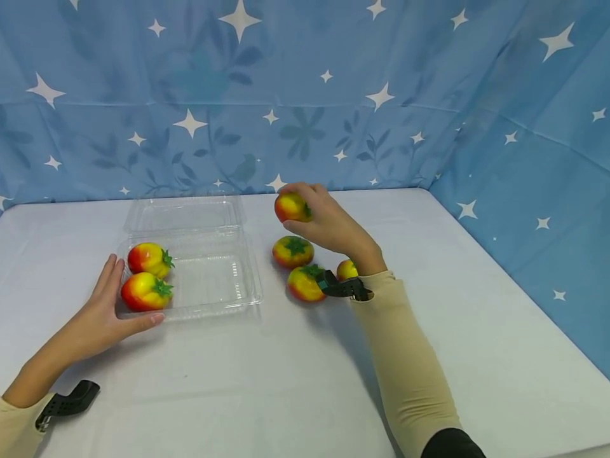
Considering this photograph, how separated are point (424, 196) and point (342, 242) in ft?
1.693

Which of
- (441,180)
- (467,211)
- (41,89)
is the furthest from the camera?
(441,180)

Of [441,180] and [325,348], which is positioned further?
[441,180]

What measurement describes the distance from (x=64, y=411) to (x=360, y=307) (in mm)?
376

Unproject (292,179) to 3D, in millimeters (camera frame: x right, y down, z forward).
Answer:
(-31, -132, 717)

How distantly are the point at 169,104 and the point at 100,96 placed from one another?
11.2 centimetres

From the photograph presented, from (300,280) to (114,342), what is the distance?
27.8cm

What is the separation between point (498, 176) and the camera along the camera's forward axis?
67.5 cm

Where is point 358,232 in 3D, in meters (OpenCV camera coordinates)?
(0.070, 0.006, 0.405)

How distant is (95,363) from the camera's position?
38.6cm

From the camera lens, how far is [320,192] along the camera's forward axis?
1.499ft

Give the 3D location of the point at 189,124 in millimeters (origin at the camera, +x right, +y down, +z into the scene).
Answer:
(-223, -226, 558)

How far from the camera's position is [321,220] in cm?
41.3

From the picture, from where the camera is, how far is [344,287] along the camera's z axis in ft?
1.342

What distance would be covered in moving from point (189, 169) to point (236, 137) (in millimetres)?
134

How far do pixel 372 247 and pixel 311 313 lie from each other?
0.605ft

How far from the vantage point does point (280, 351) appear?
17.55 inches

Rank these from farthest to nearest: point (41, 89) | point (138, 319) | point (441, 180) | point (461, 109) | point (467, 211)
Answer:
point (441, 180)
point (467, 211)
point (461, 109)
point (41, 89)
point (138, 319)

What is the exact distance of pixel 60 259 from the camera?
1.565 feet

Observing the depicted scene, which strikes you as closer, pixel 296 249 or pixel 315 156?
pixel 296 249

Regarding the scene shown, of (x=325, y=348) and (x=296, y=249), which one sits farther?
(x=296, y=249)

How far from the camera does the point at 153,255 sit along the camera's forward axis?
1.508 ft

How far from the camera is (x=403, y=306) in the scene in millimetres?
382
